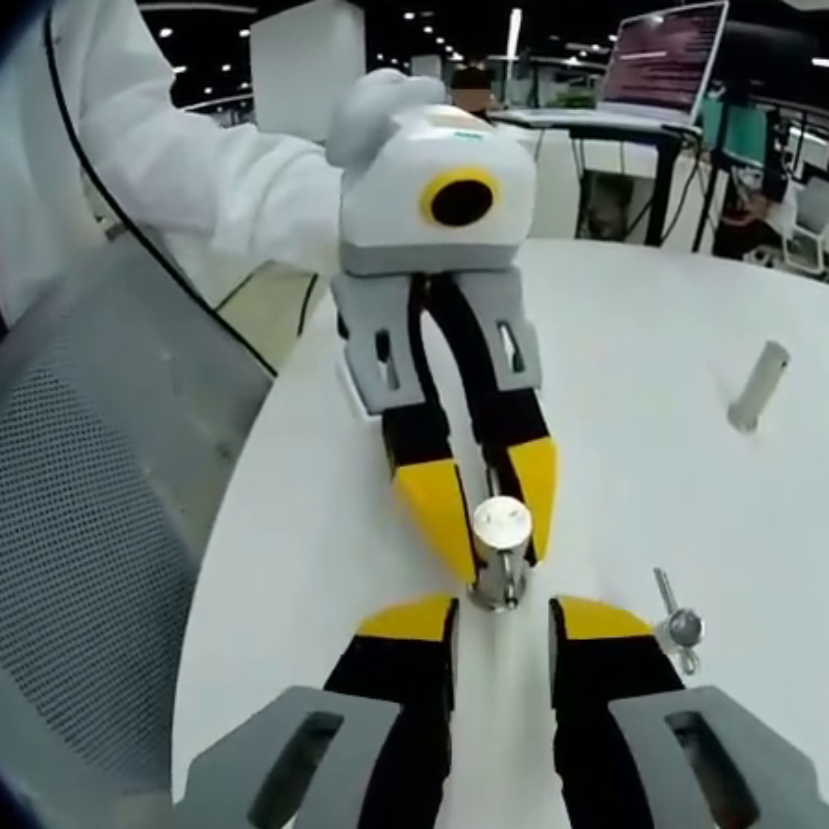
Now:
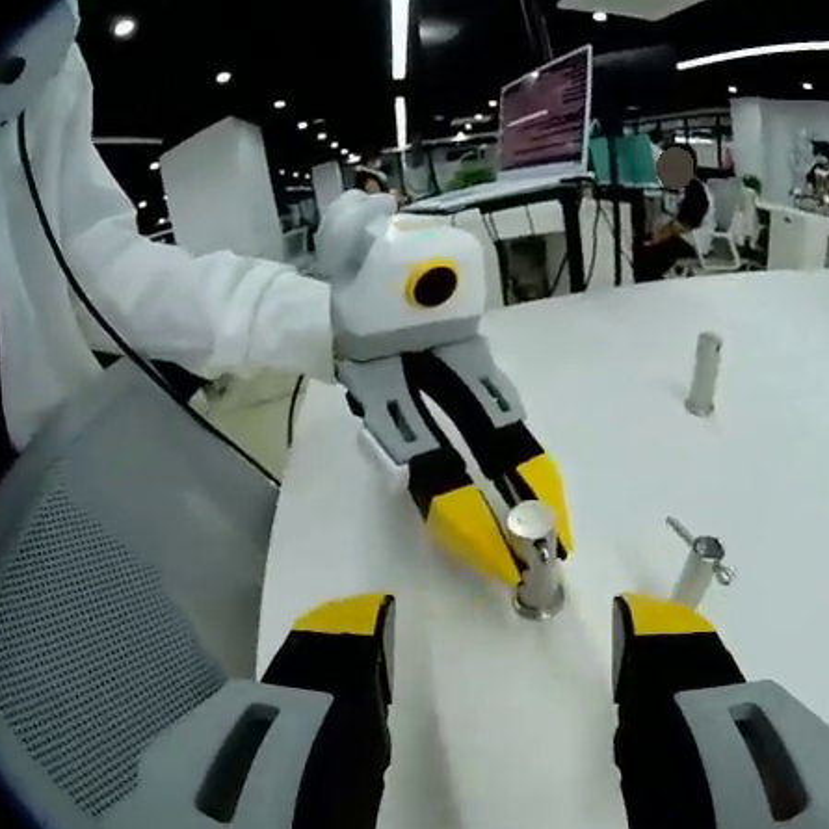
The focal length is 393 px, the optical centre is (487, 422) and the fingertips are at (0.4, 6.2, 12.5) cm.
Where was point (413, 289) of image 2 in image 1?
[431, 200]
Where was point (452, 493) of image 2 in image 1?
[422, 466]
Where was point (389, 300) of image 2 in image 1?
[399, 208]
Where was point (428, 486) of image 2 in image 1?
[399, 448]
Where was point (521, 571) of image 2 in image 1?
[478, 569]
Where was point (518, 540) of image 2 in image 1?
[482, 543]
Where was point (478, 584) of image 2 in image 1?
[436, 564]
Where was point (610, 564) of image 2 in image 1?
[583, 575]
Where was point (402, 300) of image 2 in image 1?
[416, 211]
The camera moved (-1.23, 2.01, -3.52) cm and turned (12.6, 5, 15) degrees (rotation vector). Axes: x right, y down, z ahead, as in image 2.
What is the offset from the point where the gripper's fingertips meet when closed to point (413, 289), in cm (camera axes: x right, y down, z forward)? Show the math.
Match in image 1: (431, 200)
Lens distortion: too large to triangulate
Depth by eye ≈ 16.6 cm
Right of the camera ≈ -3.3 cm
Down from the camera ≈ -6.0 cm
Offset = (right, down, depth) - fingertips = (-3.3, -6.0, 16.6) - (0.4, 6.2, 12.5) = (-3.7, -12.2, 4.1) cm
If I closed now, would that point be between the fingertips? no
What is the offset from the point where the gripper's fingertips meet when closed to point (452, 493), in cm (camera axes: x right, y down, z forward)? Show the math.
Match in image 1: (422, 466)
Lens distortion: small
Corrected for the turn = (422, 466) rotated by (-12.6, -5, -15) degrees = (408, 580)
Shift in y = 580 - 493 = 87 px
Pixels from centre = 580 - 422 = 158 px
Depth = (focal length × move down - pixels from centre × move ahead) / shift = (393 × 2.01 - 158 × (-3.52)) / 87 = (789.93 - (-556.16)) / 87 = 1346.09 / 87 = 15.5 cm
Right of the camera = (x - centre x) × depth / focal length = (452 - 487) × 15.5 / 393 = -1.4 cm
Down from the camera = (y - centre y) × depth / focal length = (493 - 422) × 15.5 / 393 = 2.8 cm
Offset = (right, down, depth) - fingertips = (-1.4, 2.8, 15.5) - (0.4, 6.2, 12.5) = (-1.8, -3.4, 3.0) cm
If I closed now, would that point be between the fingertips? no
